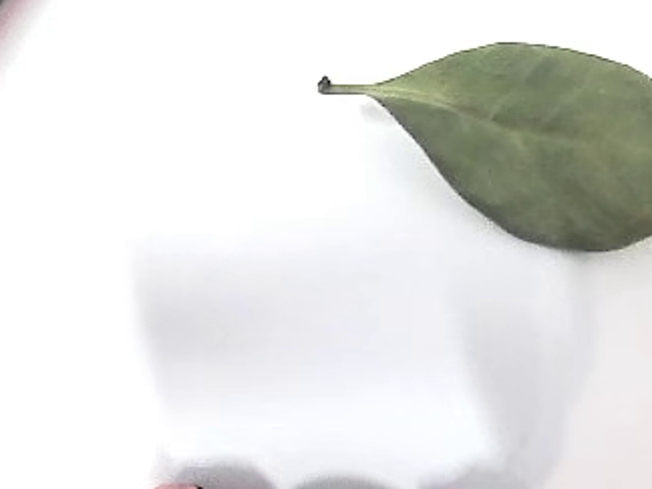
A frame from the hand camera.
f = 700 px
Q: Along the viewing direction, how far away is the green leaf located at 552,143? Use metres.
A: Approximately 0.127 metres.
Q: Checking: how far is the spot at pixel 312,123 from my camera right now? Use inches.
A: Roughly 5.1 inches from the viewpoint.
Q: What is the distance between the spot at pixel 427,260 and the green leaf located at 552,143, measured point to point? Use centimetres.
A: About 3.0 centimetres apart.
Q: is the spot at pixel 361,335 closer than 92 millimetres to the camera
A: No.
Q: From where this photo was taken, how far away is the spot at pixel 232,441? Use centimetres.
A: Somewhere near 11.5 centimetres.
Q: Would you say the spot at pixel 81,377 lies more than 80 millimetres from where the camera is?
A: Yes.
